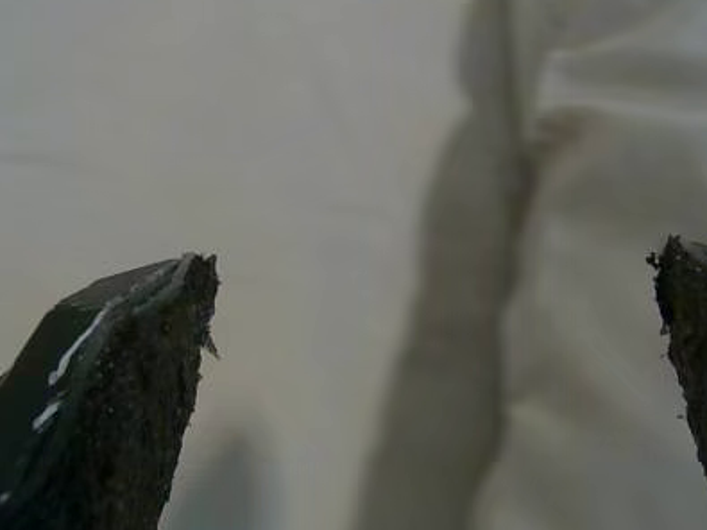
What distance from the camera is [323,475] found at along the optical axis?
0.206 m

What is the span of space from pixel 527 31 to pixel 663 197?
0.172m

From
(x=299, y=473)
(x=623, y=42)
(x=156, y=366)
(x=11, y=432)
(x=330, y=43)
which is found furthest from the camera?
(x=330, y=43)

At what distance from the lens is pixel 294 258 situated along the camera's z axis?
23.9 centimetres

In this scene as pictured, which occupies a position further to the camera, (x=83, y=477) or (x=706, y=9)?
(x=706, y=9)

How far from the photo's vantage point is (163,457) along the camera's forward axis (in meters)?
0.093

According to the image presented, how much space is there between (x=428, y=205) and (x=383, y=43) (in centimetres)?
8.9

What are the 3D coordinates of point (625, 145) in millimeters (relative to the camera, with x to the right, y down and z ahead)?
(82, -36, 217)

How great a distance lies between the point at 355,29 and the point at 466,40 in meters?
0.066

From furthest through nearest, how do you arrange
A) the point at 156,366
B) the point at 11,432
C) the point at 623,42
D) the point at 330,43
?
the point at 330,43
the point at 623,42
the point at 156,366
the point at 11,432

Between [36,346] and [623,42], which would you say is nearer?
[36,346]

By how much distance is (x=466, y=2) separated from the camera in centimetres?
37.7

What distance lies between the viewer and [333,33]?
1.016 ft

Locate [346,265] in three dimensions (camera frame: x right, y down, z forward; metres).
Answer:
(-0.002, 0.000, 0.248)

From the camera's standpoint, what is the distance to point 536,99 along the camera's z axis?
0.921 ft

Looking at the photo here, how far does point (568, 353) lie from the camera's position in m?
0.189

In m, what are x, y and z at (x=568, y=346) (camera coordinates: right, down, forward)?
(0.056, 0.021, 0.191)

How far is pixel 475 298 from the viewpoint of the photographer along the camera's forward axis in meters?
0.269

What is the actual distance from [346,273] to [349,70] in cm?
9.9

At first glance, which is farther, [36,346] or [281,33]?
[281,33]

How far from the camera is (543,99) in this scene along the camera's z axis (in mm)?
266

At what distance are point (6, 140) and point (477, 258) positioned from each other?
166 millimetres

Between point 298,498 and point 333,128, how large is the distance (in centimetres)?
13.7
